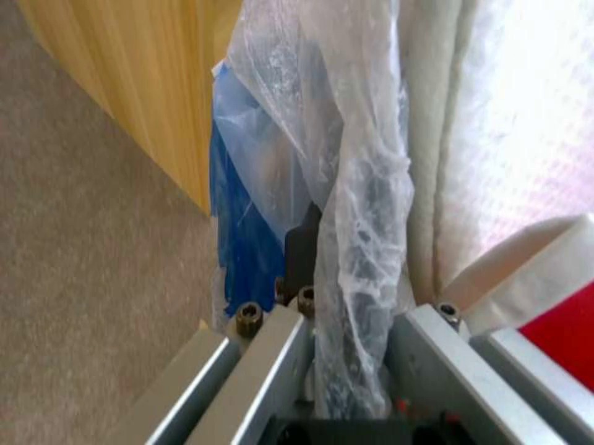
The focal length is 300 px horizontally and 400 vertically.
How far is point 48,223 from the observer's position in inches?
16.77

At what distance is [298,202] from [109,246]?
1.299ft

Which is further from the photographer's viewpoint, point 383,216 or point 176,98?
point 176,98

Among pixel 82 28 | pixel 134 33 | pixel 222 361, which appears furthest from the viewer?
pixel 82 28

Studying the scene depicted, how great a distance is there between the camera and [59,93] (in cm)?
49.5

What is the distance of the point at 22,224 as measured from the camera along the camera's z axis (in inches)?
16.51

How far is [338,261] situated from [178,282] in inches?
15.48

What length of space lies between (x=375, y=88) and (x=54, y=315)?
47.0 cm

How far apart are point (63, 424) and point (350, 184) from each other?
17.26 inches

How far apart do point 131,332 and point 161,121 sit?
0.215 metres

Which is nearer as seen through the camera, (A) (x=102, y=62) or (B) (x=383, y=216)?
(B) (x=383, y=216)

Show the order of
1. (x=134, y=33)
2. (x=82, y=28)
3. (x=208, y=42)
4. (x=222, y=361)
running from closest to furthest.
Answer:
1. (x=222, y=361)
2. (x=208, y=42)
3. (x=134, y=33)
4. (x=82, y=28)

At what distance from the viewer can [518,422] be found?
0.063 meters

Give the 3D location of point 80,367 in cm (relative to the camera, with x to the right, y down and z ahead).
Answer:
(-27.3, 13.6, 37.8)

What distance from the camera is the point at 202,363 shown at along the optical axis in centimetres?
7.8

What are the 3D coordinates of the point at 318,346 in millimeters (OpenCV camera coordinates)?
(7, 29, 96)

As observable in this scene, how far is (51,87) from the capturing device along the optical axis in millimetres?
495

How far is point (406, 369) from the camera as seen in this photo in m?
0.093

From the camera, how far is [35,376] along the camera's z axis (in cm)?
36.6

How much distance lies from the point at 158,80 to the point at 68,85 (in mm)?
288

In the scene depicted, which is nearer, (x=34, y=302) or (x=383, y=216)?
(x=383, y=216)

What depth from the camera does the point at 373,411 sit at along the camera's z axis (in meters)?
0.092

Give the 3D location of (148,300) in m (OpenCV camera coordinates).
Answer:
(-0.207, 0.080, 0.421)
